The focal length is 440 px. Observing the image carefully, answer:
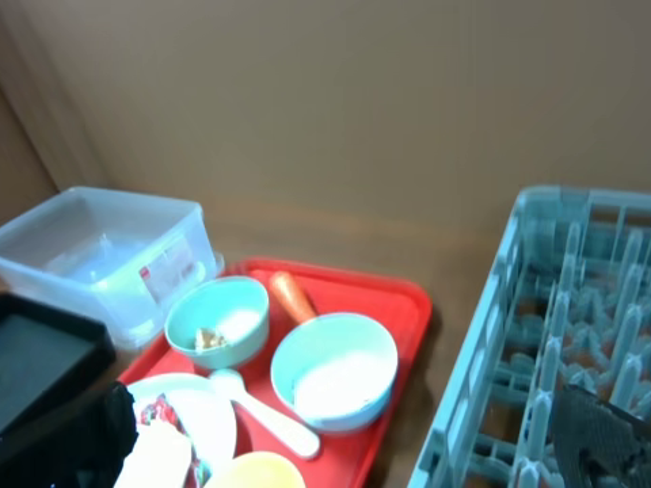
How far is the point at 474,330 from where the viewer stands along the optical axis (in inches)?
13.47

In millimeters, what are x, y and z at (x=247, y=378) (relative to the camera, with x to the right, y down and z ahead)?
(-83, 145, 475)

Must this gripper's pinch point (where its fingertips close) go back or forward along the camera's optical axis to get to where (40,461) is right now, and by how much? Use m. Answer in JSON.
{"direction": "back", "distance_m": 0.027}

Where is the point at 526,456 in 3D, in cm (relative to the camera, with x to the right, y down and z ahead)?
(15.8, 16.6, 33.6)

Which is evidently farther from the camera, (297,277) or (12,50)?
(12,50)

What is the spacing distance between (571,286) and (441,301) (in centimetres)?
14.1

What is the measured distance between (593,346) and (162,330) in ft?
1.62

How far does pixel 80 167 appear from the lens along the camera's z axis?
1.00 metres

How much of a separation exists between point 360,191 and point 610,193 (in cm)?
33.5

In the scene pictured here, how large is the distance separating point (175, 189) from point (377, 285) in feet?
1.82

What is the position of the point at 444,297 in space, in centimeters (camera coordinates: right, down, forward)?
(14.2, 6.4, 51.9)

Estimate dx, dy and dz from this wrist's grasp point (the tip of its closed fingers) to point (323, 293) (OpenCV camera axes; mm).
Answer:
(-5, 28, 468)

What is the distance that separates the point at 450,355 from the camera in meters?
0.45

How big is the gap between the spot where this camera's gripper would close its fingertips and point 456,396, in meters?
0.23

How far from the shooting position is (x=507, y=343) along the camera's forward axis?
0.43 meters

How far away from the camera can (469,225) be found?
0.61 m

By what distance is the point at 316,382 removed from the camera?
43.5 centimetres

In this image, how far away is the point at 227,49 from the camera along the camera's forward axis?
2.119 ft

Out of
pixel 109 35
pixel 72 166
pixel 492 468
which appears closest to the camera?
pixel 492 468

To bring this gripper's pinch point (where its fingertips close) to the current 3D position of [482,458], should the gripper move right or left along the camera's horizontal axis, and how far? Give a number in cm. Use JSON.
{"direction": "right", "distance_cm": 12.1}

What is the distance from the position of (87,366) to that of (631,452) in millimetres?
551

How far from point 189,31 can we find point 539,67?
49.6 cm

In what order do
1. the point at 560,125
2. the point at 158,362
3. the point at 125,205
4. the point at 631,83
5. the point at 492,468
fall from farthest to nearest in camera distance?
the point at 125,205 > the point at 158,362 > the point at 560,125 > the point at 631,83 > the point at 492,468

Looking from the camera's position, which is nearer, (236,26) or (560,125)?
(560,125)

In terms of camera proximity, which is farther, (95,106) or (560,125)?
(95,106)

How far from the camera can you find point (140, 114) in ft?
2.74

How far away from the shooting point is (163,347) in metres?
0.54
